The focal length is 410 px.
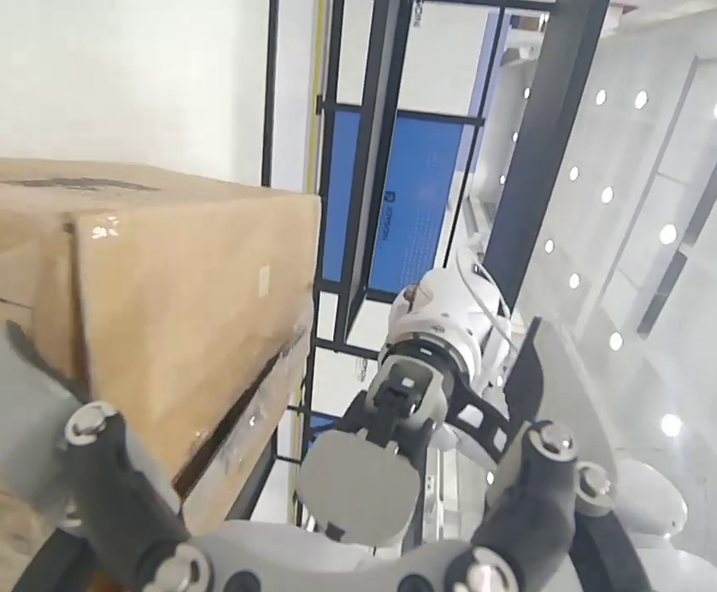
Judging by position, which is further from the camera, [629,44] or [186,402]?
[629,44]

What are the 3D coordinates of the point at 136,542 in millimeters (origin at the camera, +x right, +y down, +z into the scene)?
(-36, 41, 63)

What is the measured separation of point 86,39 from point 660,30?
19.343 ft

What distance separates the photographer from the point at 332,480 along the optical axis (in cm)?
19.7

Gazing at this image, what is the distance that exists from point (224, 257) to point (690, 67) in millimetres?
5499

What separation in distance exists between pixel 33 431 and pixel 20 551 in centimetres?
9.6

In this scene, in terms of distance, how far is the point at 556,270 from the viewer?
217.91 inches

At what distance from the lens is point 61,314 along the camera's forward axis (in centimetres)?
10.5

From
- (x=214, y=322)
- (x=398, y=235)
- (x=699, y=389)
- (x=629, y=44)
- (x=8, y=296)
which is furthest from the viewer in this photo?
(x=629, y=44)

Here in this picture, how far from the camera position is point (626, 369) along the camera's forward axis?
451.1 cm

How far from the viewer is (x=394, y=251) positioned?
3.256 m

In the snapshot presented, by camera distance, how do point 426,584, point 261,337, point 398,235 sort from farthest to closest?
point 398,235 > point 261,337 > point 426,584

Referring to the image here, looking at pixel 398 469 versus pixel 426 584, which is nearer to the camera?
pixel 426 584

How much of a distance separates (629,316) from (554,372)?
207.70 inches

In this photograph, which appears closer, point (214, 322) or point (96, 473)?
point (96, 473)

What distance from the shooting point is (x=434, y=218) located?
10.224ft

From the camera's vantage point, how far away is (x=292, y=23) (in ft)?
7.804

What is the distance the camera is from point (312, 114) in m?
3.006

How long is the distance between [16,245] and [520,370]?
14.2 cm

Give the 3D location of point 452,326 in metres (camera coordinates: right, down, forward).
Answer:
(0.072, 0.024, 0.321)

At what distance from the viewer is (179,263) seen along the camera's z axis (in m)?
0.151

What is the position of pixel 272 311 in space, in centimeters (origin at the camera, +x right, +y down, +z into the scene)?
(-6.1, 1.1, 28.5)

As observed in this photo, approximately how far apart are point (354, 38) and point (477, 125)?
39.47 inches
